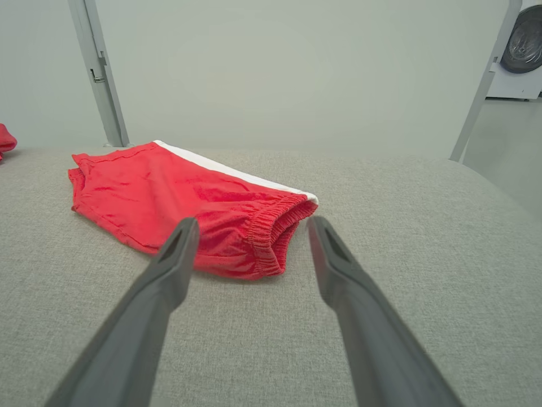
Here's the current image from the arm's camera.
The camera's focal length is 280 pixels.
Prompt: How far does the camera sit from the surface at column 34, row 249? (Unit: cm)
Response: 25.0 cm

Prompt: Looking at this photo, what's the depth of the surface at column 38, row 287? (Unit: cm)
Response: 22.1 cm

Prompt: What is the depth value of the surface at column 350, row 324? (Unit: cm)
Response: 7.5 cm

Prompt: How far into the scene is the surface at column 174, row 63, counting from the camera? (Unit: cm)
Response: 67.4 cm

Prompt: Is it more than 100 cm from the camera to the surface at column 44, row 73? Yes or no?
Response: No

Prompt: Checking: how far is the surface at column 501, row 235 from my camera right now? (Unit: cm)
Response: 31.6 cm

